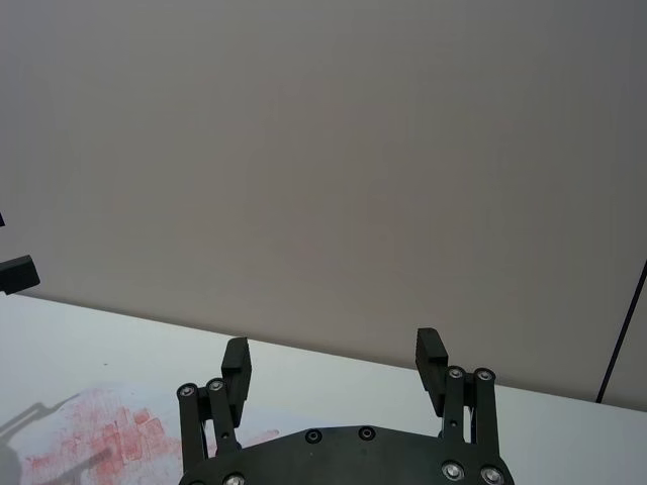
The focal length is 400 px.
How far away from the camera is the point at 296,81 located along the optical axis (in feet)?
1.143

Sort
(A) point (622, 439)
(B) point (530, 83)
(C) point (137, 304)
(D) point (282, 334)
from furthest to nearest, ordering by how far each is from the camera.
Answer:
(C) point (137, 304)
(D) point (282, 334)
(A) point (622, 439)
(B) point (530, 83)

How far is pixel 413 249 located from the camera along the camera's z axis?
1.237 ft

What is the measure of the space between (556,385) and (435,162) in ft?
0.829

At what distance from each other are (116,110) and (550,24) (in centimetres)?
40.4

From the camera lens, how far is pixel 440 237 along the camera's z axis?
365mm

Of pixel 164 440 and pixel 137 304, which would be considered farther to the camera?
pixel 137 304

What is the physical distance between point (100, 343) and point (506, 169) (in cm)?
45.4

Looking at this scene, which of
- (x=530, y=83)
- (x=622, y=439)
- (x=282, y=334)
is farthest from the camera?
(x=282, y=334)

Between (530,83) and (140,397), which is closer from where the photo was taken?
(530,83)

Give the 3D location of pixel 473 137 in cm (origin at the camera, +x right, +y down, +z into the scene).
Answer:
(12.3, -8.6, 32.3)

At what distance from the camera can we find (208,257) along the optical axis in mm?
457

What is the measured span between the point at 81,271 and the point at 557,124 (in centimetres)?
56.9

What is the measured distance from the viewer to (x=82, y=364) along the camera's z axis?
0.417 meters

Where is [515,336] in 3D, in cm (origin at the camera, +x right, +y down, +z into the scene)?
(18.5, 9.1, 38.1)

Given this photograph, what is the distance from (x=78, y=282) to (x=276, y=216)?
1.077 feet

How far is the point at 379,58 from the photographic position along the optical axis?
1.054 feet

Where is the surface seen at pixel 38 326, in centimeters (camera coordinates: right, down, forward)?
(-33.7, 10.0, 46.8)

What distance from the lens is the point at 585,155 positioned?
303mm

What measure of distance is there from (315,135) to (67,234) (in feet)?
1.215

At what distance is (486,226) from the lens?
0.348 m

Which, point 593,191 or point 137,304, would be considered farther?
point 137,304

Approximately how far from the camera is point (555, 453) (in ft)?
1.088
